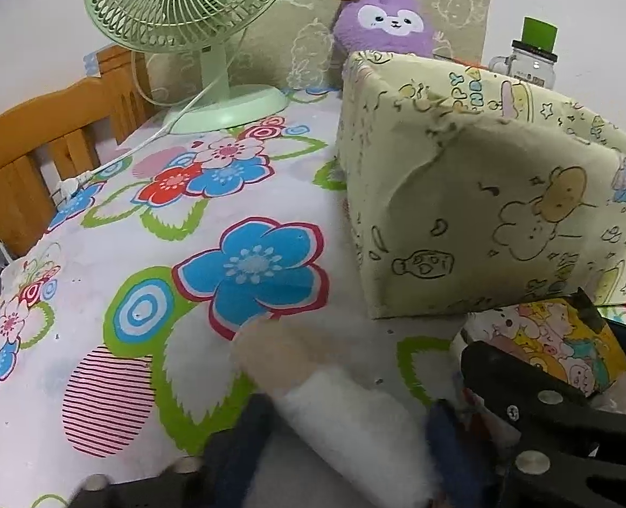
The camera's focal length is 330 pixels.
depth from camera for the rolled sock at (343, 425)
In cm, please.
9.7cm
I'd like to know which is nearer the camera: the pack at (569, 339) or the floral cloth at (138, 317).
The pack
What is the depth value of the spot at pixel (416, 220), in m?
0.104m
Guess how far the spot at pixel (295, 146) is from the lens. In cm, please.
30.9cm
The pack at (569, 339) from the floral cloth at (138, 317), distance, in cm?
20.3cm
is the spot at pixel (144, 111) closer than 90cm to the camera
Yes
